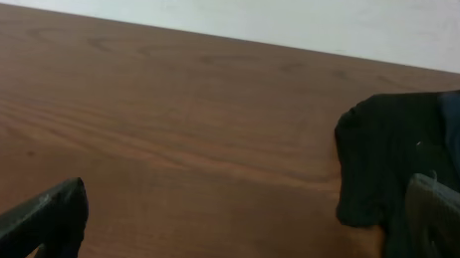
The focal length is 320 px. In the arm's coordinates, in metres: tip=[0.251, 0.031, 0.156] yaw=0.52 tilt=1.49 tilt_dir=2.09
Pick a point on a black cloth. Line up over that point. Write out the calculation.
Black cloth: at (390, 156)
Going straight down, the gripper lands: below the picture
Error right in the picture ≈ 0.155 m
Error up in the picture ≈ 0.178 m
Picture right, in the arm's axes = (cos(yaw), sin(yaw)) = (cos(0.52), sin(0.52)) = (0.868, 0.497)
Picture up, in the arm's axes = (-sin(yaw), cos(yaw)) = (-0.497, 0.868)
Move = error right × picture right + error up × picture up = 0.155 × (0.868, 0.497) + 0.178 × (-0.497, 0.868) = (0.046, 0.232) m
Goal = tip + move = (0.251, 0.031) + (0.046, 0.232) = (0.297, 0.263) m
Length of the move = √(0.046² + 0.232²) = 0.237 m
Lined up before moving (within 0.02 m)? 0.237 ≥ 0.02, so no
